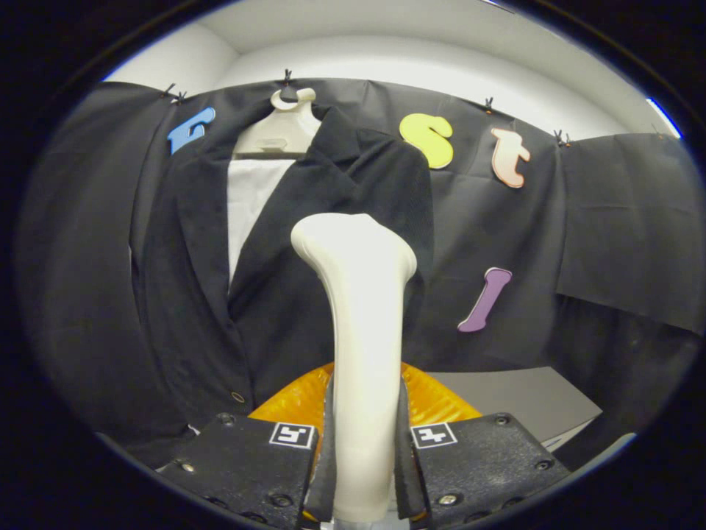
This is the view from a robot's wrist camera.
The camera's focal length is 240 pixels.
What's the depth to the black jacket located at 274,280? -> Close to 9.7 in.
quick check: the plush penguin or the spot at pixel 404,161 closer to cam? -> I can't spot any plush penguin.
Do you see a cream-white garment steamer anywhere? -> yes
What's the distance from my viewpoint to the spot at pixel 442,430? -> 2.4 in or so.
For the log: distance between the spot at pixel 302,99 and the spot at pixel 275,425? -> They're about 15.5 in apart.
